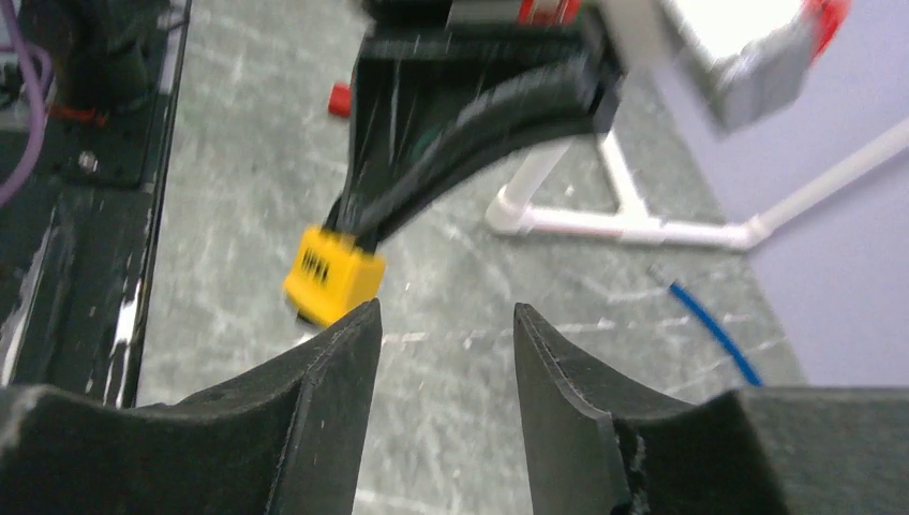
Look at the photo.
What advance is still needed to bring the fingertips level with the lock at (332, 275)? The lock at (332, 275) is 45 mm ahead.
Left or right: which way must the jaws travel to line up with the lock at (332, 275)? Left, no doubt.
